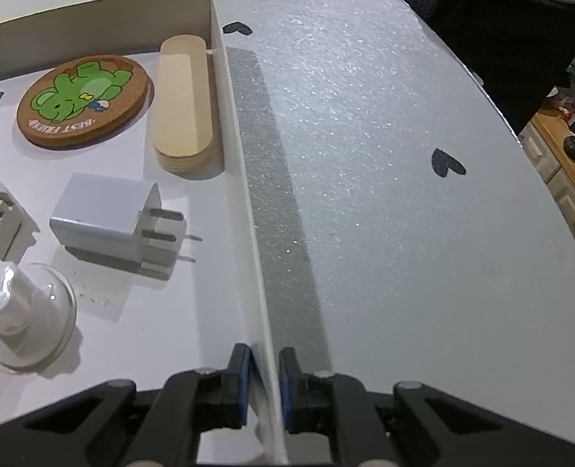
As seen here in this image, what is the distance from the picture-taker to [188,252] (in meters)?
0.189

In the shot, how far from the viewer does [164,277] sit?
18.0 centimetres

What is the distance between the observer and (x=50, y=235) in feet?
0.601

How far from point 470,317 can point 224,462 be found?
0.140 m

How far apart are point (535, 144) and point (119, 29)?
4.734 feet

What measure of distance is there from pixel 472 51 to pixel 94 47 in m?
0.448

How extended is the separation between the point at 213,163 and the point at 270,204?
4.1 centimetres

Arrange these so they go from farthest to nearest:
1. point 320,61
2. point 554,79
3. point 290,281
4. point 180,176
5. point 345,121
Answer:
point 554,79 → point 320,61 → point 345,121 → point 180,176 → point 290,281

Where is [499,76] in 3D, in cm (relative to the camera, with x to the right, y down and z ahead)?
(32.0, -24.0, 50.6)

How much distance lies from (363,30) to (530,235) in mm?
237

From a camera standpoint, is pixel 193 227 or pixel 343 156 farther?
pixel 343 156

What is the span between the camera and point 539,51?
471mm

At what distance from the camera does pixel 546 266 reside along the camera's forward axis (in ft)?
0.711

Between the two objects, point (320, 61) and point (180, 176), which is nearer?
point (180, 176)

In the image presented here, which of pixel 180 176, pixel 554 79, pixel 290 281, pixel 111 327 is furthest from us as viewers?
pixel 554 79

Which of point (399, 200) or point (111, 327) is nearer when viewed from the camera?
point (111, 327)

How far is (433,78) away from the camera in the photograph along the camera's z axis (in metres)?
0.309

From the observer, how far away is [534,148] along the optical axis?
125.1 centimetres

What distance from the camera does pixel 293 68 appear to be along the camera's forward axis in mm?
285

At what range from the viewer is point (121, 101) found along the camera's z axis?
23.1 centimetres

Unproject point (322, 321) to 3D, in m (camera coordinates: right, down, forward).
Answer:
(0.016, 0.040, 0.179)

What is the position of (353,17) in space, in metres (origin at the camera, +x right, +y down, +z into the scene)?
(0.068, -0.214, 0.351)

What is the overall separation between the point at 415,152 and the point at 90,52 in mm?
259
